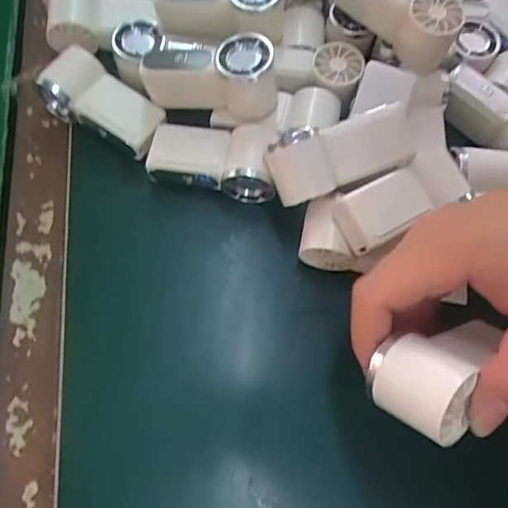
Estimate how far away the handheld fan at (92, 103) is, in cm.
38.2
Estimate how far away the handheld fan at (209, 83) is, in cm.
35.6
